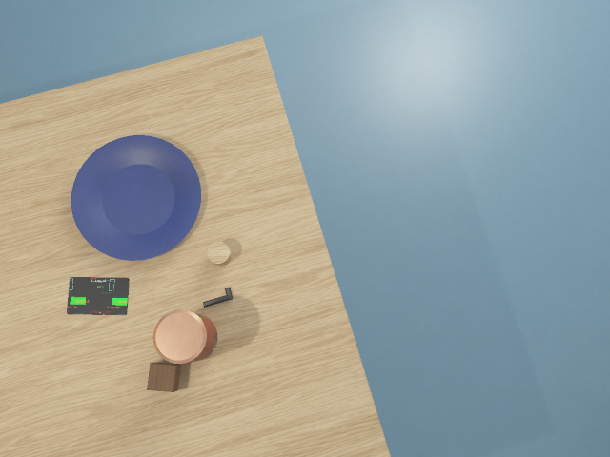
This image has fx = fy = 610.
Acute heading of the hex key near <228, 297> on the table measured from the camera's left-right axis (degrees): 17
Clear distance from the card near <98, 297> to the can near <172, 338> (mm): 71
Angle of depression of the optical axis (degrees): 79
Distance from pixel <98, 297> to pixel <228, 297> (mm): 187
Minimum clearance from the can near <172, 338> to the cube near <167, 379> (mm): 8
